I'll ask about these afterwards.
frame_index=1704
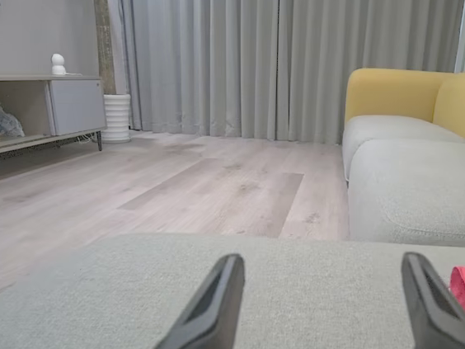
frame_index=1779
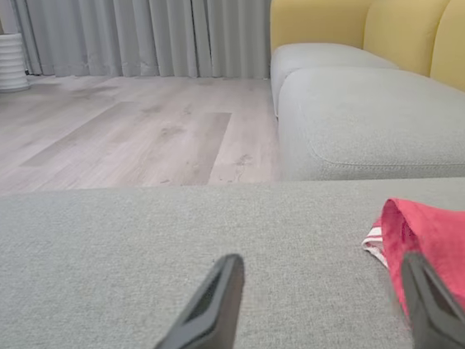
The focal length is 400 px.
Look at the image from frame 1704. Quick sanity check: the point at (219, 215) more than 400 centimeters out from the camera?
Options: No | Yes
No
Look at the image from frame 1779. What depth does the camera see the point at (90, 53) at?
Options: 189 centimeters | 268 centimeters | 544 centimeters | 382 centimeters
382 centimeters
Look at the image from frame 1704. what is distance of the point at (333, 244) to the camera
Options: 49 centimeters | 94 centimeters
49 centimeters
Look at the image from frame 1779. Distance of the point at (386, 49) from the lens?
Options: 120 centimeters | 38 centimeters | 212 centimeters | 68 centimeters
212 centimeters
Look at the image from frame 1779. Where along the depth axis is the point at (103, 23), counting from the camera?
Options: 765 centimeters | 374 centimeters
374 centimeters
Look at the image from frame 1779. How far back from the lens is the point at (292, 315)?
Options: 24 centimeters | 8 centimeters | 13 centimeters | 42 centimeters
24 centimeters
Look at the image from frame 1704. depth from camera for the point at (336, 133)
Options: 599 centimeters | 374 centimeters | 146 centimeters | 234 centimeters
374 centimeters
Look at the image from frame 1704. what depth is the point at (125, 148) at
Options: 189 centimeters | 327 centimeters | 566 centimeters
327 centimeters
